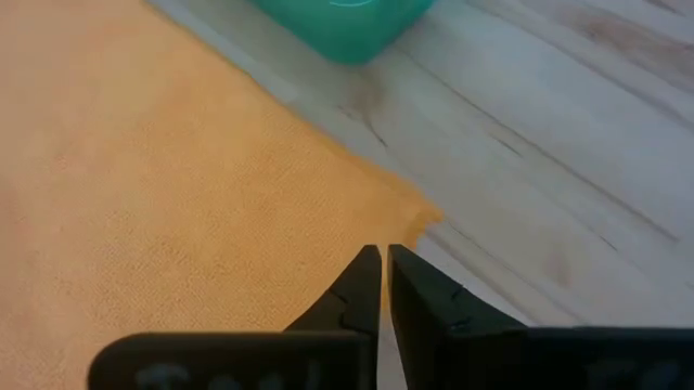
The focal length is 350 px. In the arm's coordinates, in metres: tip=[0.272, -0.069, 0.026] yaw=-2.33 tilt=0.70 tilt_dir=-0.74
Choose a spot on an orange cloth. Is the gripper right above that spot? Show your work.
Orange cloth: at (191, 211)
Going straight down, the gripper lands at: (373, 274)
Offset right in the image ~ -0.083 m
Offset up in the image ~ 0.028 m
Image right, in the arm's axes = (cos(yaw), sin(yaw)) = (cos(-2.33), sin(-2.33)) = (-0.688, -0.725)
Image up, in the arm's axes = (-sin(yaw), cos(yaw)) = (0.725, -0.688)
Move = offset right * image right + offset up * image up = -0.083 * (-0.688, -0.725) + 0.028 * (0.725, -0.688) = (0.077, 0.041) m
Target = tip + move = (0.272, -0.069) + (0.077, 0.041) = (0.349, -0.028) m
Length of the move = sqrt(0.077**2 + 0.041**2) = 0.087 m
Lined up (within 0.02 m)? 0.087 >= 0.02, so no
